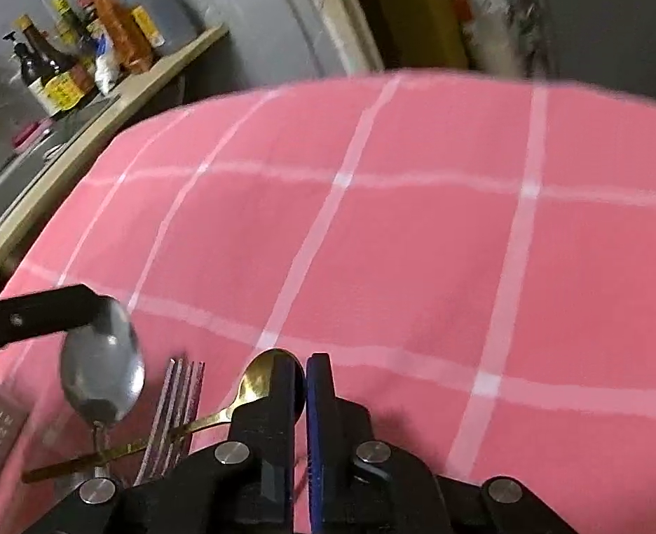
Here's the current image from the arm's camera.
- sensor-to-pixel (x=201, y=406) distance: 18.1 cm
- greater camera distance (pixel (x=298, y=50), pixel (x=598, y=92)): pixel (x=298, y=50)
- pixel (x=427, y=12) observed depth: 133.5 cm
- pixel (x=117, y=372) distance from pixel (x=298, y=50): 73.4 cm
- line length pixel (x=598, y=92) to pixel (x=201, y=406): 28.6 cm
